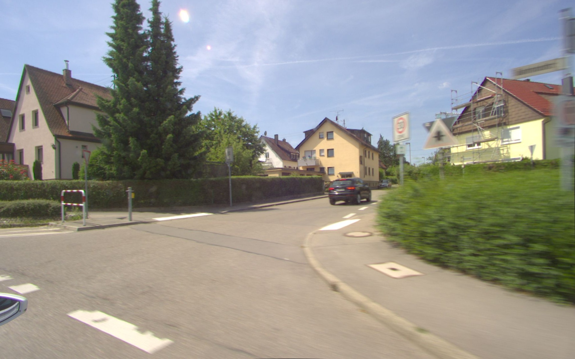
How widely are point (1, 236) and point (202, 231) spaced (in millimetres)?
5855

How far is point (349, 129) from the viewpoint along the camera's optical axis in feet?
163

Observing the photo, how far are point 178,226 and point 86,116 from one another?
64.7 feet

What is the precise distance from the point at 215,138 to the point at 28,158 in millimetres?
15546

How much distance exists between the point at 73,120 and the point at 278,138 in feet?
127

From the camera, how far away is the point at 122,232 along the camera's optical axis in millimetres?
9536

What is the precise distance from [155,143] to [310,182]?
1524 centimetres

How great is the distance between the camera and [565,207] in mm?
3428

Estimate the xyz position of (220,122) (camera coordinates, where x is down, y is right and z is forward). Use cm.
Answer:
(-536, -594, 2609)

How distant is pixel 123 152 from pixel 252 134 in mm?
12576

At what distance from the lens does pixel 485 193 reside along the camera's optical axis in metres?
4.31

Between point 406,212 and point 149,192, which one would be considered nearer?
point 406,212

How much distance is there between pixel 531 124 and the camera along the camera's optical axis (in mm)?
25743

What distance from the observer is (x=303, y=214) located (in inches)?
529

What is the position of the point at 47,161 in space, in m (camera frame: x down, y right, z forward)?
(-1.75, -18.80, 22.97)

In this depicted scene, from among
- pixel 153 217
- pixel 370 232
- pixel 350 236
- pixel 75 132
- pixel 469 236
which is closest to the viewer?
pixel 469 236

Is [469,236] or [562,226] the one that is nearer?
[562,226]

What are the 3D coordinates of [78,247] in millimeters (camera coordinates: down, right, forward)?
(1466, -5121, 7177)

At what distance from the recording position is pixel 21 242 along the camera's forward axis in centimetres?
776

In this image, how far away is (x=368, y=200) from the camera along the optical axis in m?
19.4

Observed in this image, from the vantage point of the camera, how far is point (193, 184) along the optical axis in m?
16.2

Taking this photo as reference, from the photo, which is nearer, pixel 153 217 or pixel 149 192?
pixel 153 217

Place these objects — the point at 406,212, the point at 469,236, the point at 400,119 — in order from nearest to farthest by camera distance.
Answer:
1. the point at 469,236
2. the point at 406,212
3. the point at 400,119
